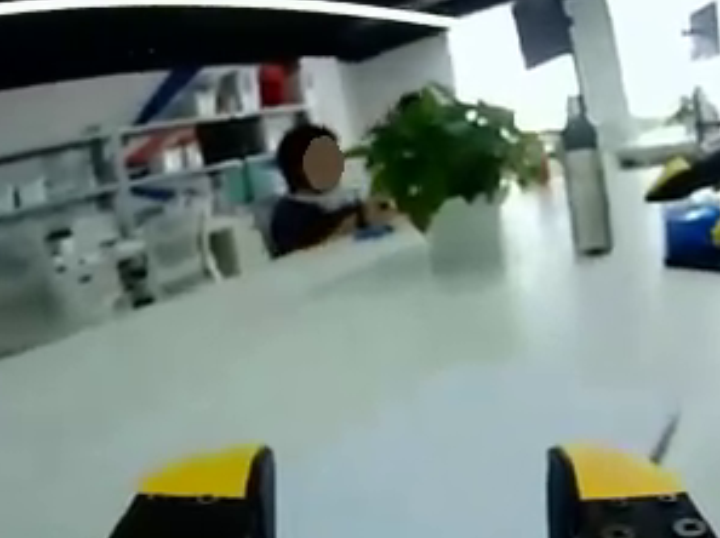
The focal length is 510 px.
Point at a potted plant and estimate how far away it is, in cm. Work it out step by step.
Pixel: (442, 153)
Edges: (392, 109), (498, 215)
Apparent size = √((498 - 392)² + (215 - 109)²) = 150 px
Physical size ≈ 27.8 cm
Distance = focal length × physical size / apparent size = 510 × 27.8 / 150 = 94.5 cm
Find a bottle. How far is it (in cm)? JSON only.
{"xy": [578, 141], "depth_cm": 82.8}
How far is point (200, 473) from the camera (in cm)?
8.8
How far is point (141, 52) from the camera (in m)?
4.865
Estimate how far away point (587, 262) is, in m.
0.815
